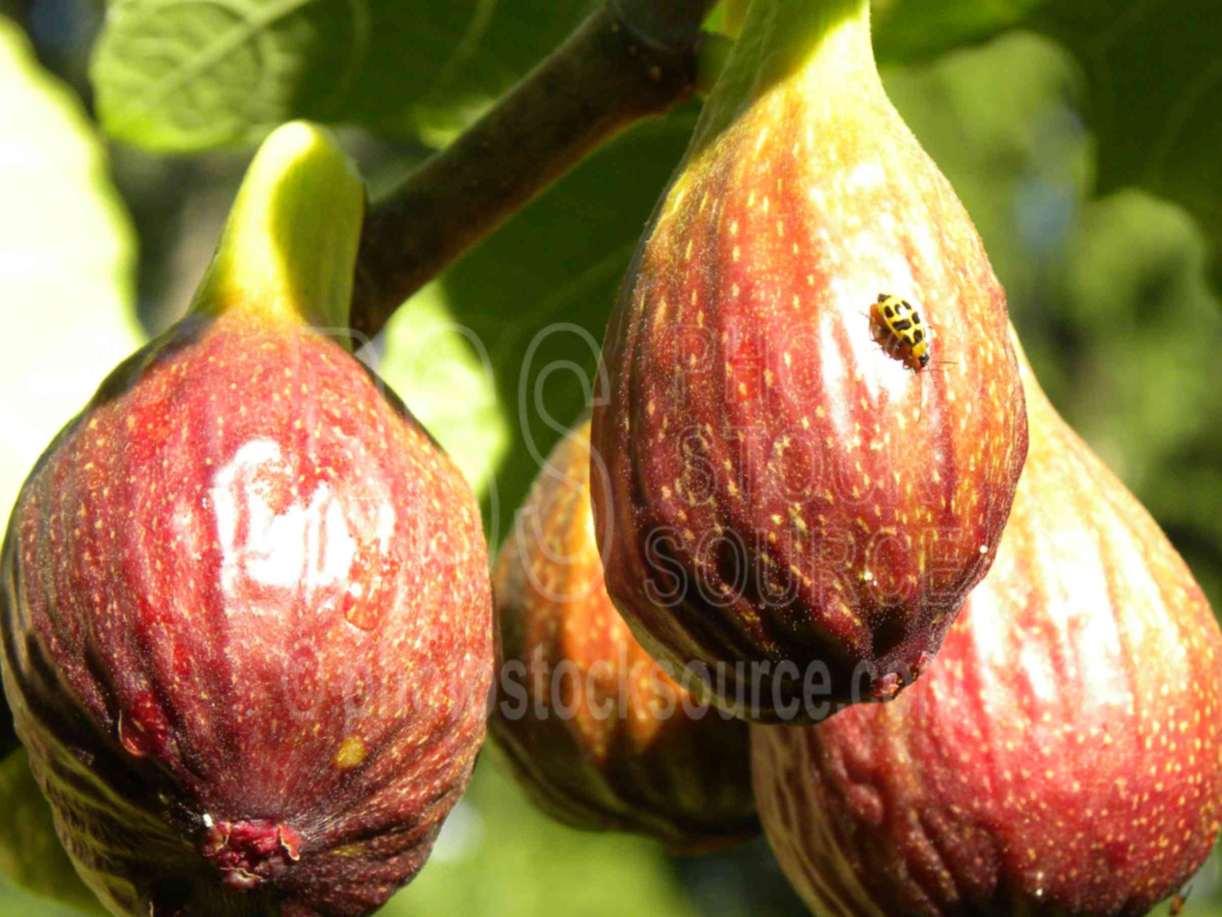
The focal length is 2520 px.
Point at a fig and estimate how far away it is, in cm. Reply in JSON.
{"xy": [252, 601], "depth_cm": 19.7}
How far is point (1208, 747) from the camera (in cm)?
23.7
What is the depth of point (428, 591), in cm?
20.3
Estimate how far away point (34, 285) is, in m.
0.308
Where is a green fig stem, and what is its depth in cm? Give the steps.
Pixel: (290, 235)
Opposite edges: (266, 320), (319, 127)
Apparent span = √((319 − 266)² + (320 − 127)²) = 200 px
True span ≈ 1.8 cm
Depth = focal length × true span / apparent span = 2520 × 1.8 / 200 = 22.7 cm
